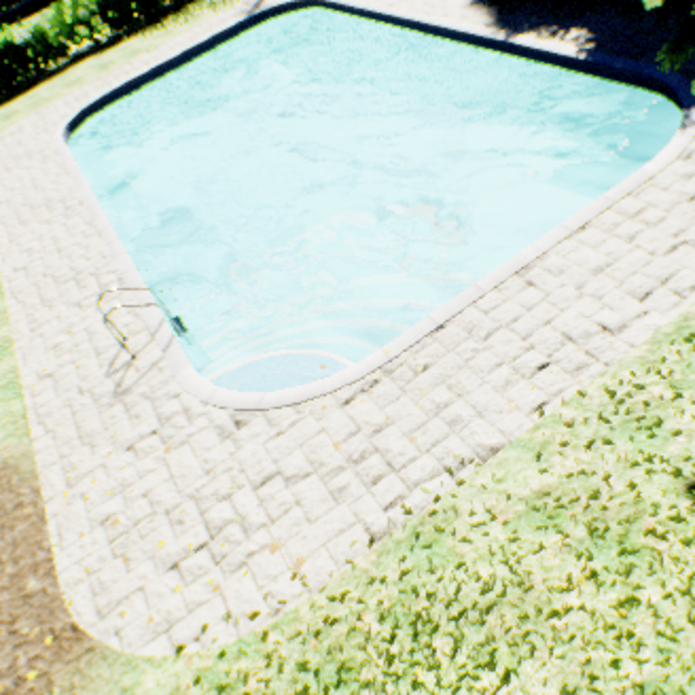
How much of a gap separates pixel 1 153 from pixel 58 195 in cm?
674

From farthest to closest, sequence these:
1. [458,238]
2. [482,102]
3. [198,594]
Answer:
[482,102]
[458,238]
[198,594]

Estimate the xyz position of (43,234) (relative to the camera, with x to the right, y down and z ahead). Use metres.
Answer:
(-7.20, -2.72, 17.66)

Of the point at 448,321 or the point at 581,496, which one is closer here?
the point at 581,496

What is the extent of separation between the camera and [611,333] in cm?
808

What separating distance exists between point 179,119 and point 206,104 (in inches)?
45.9

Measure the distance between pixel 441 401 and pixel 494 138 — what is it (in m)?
11.2

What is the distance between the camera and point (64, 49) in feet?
100

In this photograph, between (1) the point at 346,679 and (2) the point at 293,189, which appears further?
(2) the point at 293,189

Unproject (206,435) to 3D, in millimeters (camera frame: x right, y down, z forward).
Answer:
(-1896, 1242, 9808)

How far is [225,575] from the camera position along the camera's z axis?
7917mm

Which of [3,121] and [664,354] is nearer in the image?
[664,354]

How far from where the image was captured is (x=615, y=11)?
47.7ft

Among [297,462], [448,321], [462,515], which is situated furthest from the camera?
[448,321]

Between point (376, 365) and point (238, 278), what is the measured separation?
8889mm

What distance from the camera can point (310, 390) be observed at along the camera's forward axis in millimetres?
9529

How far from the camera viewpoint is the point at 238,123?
27.3 m

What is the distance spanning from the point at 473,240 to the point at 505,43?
5.11 metres

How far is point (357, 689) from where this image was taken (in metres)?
6.25

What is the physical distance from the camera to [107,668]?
25.3 ft

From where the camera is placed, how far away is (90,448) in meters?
10.7

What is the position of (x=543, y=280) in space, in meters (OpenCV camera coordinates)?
(2.79, -0.93, 9.28)

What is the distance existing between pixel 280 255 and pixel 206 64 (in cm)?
1205
